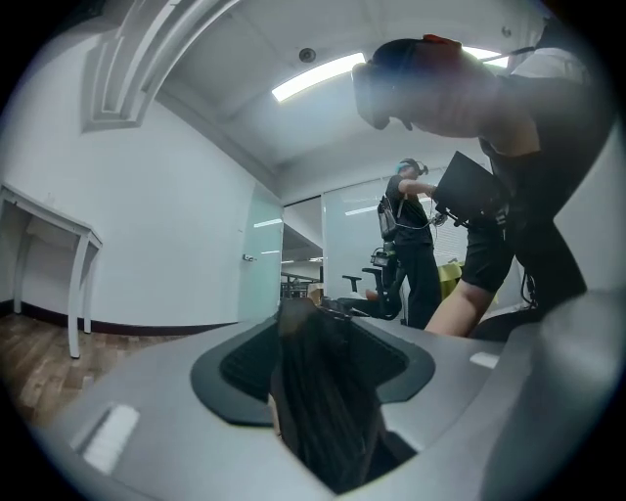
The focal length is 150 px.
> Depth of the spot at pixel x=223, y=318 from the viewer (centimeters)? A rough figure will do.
approx. 165 centimeters
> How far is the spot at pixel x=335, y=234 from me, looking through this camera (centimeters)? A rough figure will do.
approx. 247 centimeters
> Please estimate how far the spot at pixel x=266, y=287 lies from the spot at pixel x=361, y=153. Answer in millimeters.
approx. 3086 millimeters
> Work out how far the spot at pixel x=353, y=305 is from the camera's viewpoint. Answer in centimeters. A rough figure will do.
approx. 132 centimeters
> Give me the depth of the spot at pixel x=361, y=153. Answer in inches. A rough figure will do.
approx. 100 inches
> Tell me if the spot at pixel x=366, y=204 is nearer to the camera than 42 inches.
no
